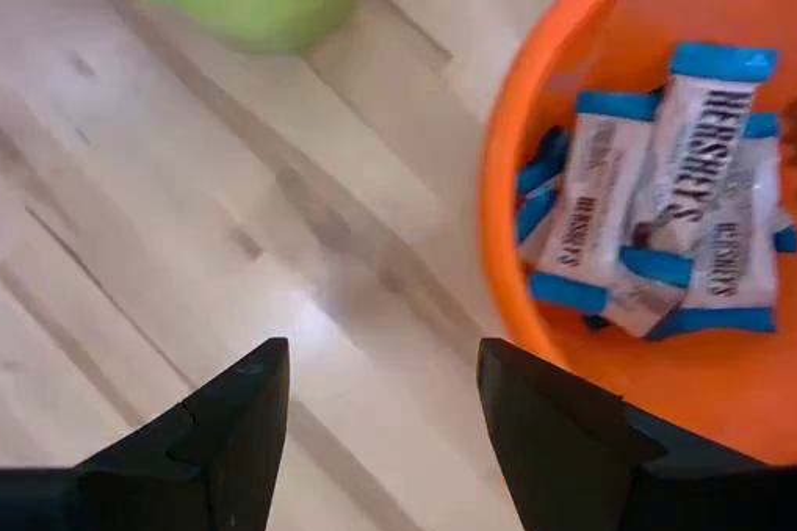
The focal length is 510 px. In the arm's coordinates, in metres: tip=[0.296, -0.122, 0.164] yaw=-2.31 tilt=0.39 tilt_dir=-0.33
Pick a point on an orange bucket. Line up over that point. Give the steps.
Orange bucket: pixel (749, 389)
Where the gripper would land: (419, 314)
Gap right in the image ≈ 0.131 m
Gap up in the image ≈ -0.024 m
Image right, in the arm's axes = (cos(yaw), sin(yaw)) = (cos(-2.31), sin(-2.31)) = (-0.674, -0.739)
Image up, in the arm's axes = (-sin(yaw), cos(yaw)) = (0.739, -0.674)
Move = gap right × image right + gap up × image up = 0.131 × (-0.674, -0.739) + (-0.024) × (0.739, -0.674) = (-0.106, -0.081) m
Goal = tip + move = (0.296, -0.122) + (-0.106, -0.081) = (0.190, -0.203) m
Length of the move = √((-0.106)² + (-0.081)²) = 0.133 m
Lined up before the move (within 0.02 m)? 0.133 ≥ 0.02, so no
